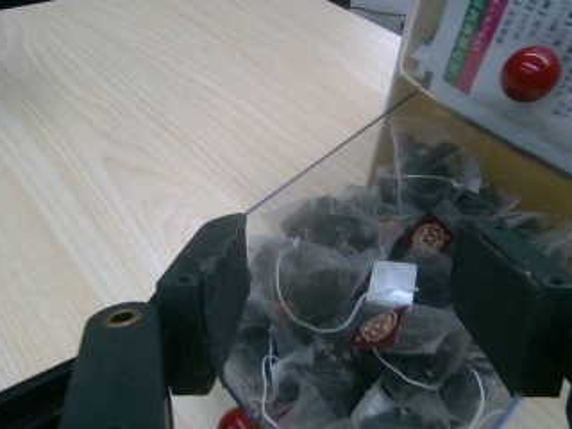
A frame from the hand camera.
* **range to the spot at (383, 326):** 14.2 cm
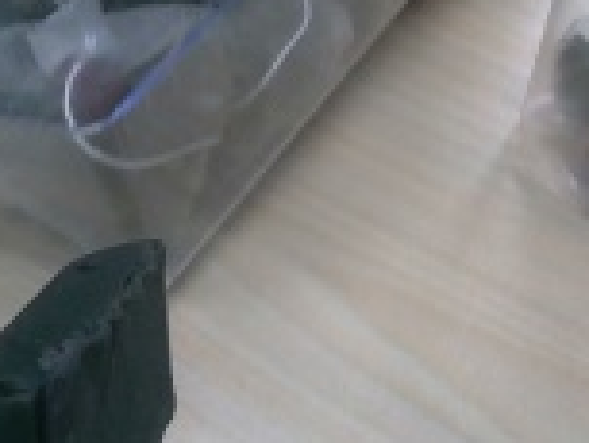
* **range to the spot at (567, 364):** 17.4 cm
